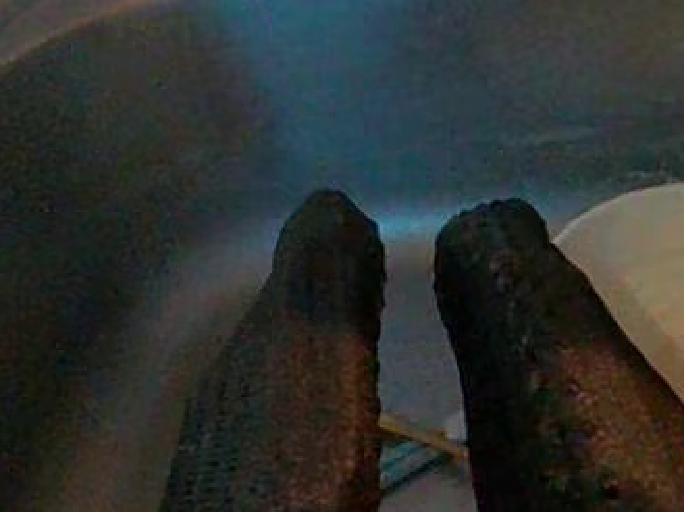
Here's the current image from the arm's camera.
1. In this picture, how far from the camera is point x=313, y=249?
It's 8.9 cm away.
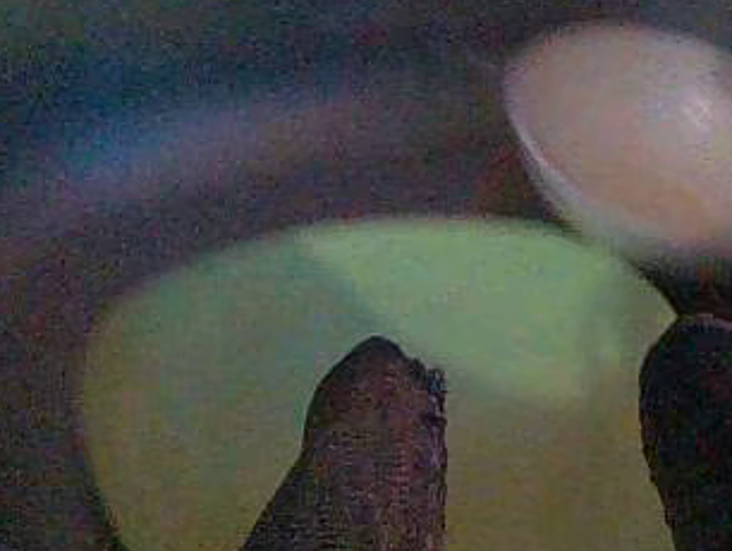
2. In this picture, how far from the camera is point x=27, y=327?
It's 36.8 cm away.
